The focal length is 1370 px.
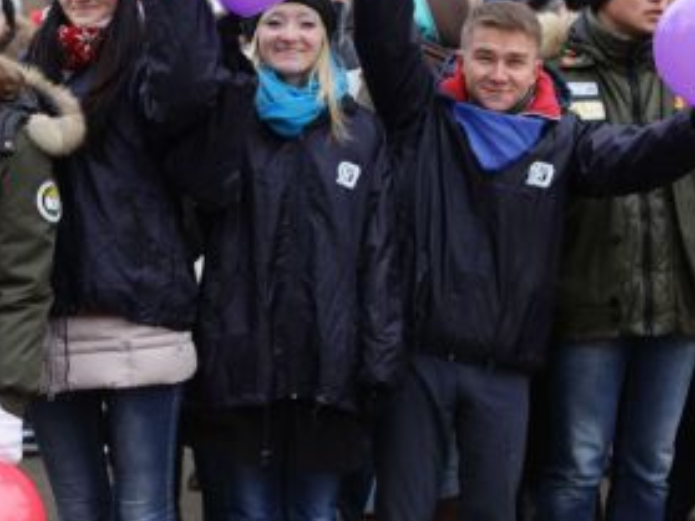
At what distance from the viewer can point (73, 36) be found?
3.50 meters

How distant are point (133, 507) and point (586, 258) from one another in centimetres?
149

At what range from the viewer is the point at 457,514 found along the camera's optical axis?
435cm

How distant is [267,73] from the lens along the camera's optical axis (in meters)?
3.65

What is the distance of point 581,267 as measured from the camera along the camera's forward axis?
4.03 m

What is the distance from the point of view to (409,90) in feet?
12.5

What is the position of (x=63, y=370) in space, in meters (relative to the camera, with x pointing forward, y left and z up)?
(3.40, 0.71, -0.27)

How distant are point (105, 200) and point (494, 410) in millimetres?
1222

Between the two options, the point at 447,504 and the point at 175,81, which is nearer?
the point at 175,81

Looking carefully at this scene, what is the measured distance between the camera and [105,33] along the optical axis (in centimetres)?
348

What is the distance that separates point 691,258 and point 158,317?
1.61m

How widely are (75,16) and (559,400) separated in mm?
1790

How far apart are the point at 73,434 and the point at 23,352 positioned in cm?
42

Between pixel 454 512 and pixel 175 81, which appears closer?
pixel 175 81

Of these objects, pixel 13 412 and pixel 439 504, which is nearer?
pixel 13 412

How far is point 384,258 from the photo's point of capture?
366 centimetres

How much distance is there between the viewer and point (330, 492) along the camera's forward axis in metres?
3.75

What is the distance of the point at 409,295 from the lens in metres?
3.79

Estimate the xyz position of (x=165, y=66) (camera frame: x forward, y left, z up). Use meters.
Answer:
(3.22, 0.43, 0.46)

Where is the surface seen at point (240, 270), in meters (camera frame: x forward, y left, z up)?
(3.59, 0.28, -0.03)

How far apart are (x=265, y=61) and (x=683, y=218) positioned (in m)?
1.34
